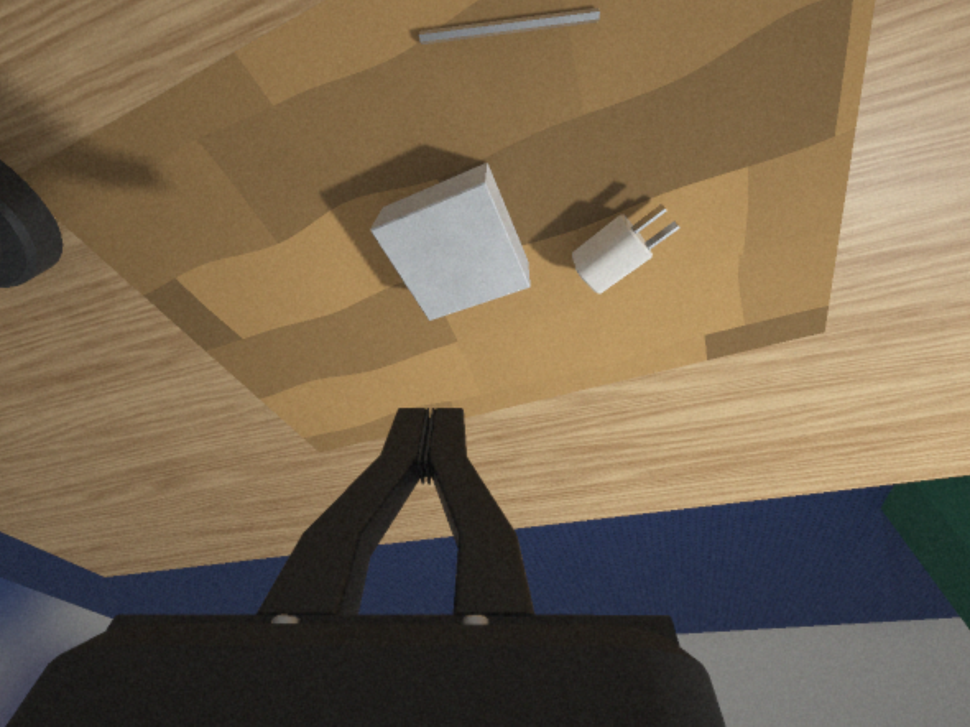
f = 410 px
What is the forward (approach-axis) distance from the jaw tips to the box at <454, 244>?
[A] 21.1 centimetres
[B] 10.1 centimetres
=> [B]
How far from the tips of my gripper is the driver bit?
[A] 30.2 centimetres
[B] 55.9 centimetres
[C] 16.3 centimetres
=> [C]
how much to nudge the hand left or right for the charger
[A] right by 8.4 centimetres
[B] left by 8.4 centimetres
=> [A]
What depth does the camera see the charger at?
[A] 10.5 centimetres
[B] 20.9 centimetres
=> [B]
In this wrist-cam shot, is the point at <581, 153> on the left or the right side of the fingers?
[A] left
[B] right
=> [B]
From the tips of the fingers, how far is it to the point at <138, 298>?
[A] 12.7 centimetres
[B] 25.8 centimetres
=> [B]
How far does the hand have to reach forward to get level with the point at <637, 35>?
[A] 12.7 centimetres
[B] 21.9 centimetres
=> [A]
